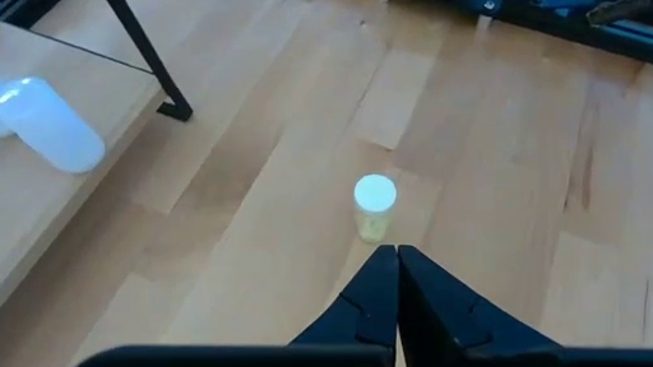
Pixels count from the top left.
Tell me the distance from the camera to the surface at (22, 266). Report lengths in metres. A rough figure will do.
approx. 0.27 meters
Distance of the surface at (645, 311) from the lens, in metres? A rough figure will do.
approx. 0.27 meters
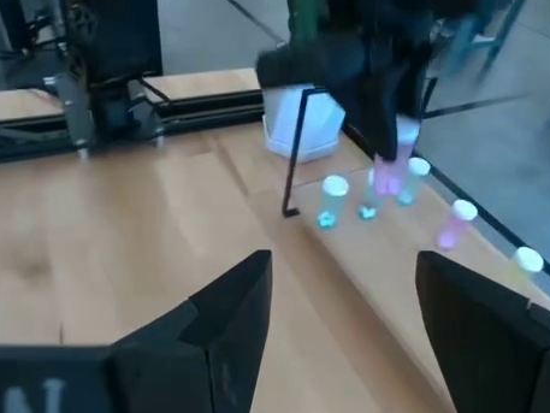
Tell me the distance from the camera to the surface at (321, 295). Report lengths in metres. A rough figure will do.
approx. 0.44 meters
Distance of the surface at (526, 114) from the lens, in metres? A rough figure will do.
approx. 2.83 meters
